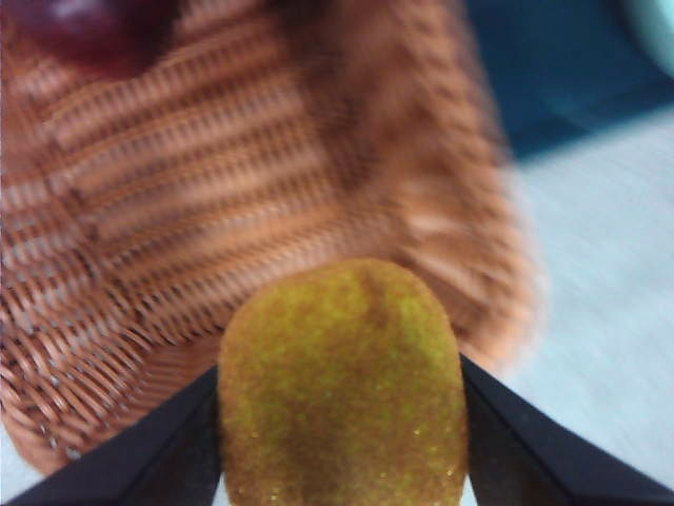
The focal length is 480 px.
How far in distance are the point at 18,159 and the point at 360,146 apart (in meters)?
0.14

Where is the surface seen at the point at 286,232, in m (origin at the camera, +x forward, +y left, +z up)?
(0.213, 0.026, 0.010)

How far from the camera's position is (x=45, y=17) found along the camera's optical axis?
0.15 meters

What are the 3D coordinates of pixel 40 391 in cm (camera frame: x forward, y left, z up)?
(17.9, 11.3, -5.1)

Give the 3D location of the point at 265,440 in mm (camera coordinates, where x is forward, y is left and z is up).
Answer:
(86, 14, -33)

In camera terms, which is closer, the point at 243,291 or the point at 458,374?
the point at 458,374

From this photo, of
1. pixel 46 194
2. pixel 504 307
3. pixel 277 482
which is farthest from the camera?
pixel 46 194

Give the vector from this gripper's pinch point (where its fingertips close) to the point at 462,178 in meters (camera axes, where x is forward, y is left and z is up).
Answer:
(0.032, -0.037, 0.054)

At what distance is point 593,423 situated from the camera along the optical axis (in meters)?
0.23

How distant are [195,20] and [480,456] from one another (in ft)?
0.64

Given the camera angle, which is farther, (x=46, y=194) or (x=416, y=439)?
(x=46, y=194)

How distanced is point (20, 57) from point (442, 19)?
0.584 ft

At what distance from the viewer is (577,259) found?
0.22 m

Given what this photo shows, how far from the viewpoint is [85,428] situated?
183 mm

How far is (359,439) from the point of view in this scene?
3.39 inches

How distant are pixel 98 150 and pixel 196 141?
0.143 feet

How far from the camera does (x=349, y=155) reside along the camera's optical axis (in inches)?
8.21

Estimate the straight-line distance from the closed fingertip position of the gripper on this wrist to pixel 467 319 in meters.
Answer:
0.06

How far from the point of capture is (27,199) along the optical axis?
0.20 metres

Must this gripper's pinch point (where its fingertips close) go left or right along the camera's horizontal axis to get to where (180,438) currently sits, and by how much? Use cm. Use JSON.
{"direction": "left", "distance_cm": 3.0}

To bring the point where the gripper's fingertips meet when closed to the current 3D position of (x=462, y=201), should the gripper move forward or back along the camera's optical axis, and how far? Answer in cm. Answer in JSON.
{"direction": "forward", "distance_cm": 3.7}

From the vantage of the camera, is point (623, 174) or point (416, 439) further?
point (623, 174)

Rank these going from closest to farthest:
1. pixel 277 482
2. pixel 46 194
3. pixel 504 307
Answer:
pixel 277 482
pixel 504 307
pixel 46 194

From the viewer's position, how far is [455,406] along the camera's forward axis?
0.09 m

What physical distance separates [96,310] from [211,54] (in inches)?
4.82

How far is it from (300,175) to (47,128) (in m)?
0.11

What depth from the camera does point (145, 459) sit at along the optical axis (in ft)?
0.26
